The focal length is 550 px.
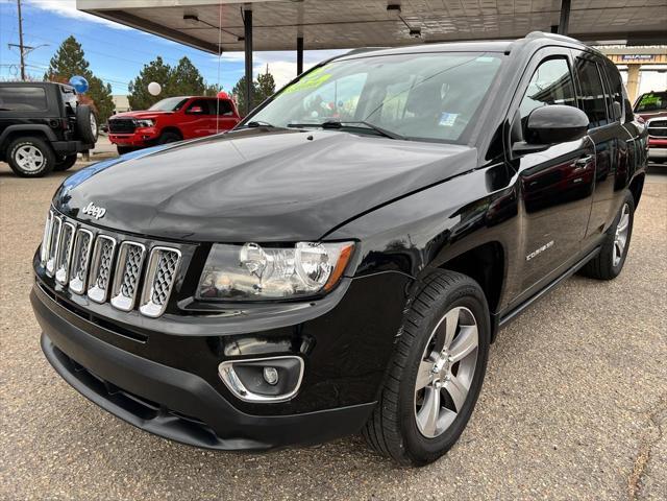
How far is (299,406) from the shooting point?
1759 millimetres

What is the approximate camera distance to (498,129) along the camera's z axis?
252cm

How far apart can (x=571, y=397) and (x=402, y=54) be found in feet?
7.00

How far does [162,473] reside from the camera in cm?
221

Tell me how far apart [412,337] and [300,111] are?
6.01ft

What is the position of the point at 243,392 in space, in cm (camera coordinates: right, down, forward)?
(-28, 45, 173)

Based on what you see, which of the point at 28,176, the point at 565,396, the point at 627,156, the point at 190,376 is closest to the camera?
the point at 190,376

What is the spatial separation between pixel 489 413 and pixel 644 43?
72.1 feet

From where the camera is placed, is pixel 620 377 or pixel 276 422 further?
pixel 620 377

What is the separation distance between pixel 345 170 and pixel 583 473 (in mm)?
1555

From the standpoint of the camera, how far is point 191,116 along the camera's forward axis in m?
15.0

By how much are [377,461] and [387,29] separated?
17.7m

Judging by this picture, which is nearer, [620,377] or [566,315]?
[620,377]

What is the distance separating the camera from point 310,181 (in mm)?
2004

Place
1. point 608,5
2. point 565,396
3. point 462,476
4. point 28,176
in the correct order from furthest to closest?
point 608,5, point 28,176, point 565,396, point 462,476

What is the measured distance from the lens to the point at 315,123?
307 cm

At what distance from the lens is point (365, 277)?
1.77 metres

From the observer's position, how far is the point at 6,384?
2883 millimetres

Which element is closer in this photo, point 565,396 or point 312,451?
point 312,451

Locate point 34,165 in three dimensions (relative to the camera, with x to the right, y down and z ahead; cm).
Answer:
(-650, -185, 1192)

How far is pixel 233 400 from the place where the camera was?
1.72 m

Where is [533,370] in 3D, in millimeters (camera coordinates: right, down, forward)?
(1136, 679, 3117)

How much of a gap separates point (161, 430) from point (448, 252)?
1.20m
